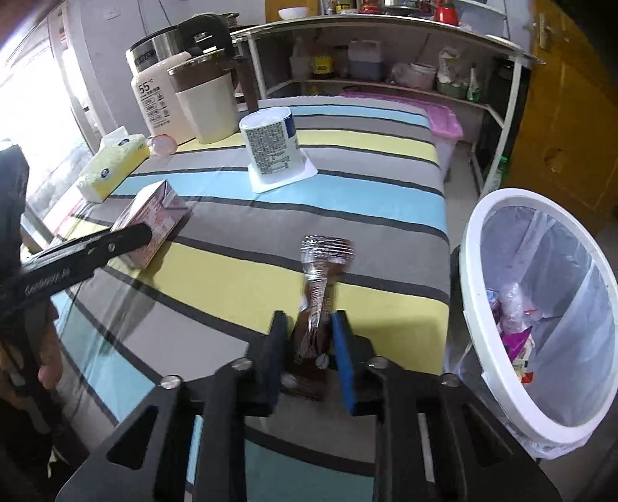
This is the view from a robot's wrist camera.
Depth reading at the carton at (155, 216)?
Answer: 16.5 cm
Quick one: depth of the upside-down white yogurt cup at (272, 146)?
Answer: 18.1 cm
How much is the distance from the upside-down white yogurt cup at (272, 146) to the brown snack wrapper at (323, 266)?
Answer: 11.6 cm
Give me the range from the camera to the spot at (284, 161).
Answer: 19.5 cm
